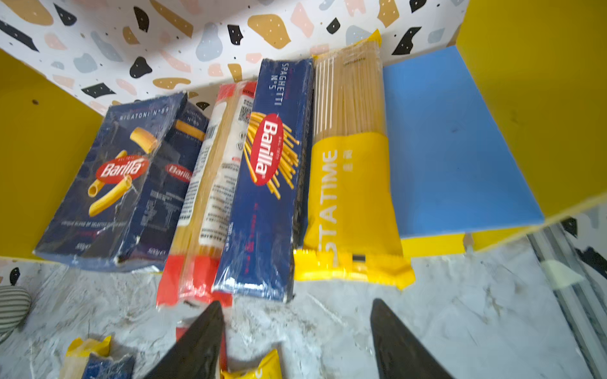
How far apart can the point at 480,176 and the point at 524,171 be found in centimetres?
2.8

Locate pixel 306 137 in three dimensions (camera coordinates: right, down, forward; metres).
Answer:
(0.003, -0.054, 0.239)

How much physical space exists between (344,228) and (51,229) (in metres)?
0.321

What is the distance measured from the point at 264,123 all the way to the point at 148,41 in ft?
0.835

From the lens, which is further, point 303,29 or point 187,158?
point 303,29

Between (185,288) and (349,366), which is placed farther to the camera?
(349,366)

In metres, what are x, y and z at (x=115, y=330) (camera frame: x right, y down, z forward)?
(-0.366, 0.256, 0.410)

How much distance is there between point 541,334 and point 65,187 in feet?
1.903

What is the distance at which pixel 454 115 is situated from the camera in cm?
21.7

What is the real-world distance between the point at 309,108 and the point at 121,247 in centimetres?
22.8

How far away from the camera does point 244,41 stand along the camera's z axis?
328mm

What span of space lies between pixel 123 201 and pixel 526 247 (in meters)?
0.481

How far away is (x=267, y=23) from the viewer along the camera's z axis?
1.011 ft

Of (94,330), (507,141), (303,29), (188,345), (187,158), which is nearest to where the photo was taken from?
(188,345)

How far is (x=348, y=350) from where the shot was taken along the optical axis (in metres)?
0.295

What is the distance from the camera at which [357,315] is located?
0.307 meters

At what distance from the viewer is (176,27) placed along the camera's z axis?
1.007ft

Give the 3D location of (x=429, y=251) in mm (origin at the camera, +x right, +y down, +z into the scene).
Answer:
(171, 79, 303)

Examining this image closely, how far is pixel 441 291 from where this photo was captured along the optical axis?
0.952 ft

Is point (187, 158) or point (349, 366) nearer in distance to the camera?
point (187, 158)

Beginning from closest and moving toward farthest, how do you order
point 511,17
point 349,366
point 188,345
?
point 188,345 → point 511,17 → point 349,366

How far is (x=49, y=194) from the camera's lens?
0.801 ft

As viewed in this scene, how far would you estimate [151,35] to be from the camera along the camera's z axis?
314 millimetres
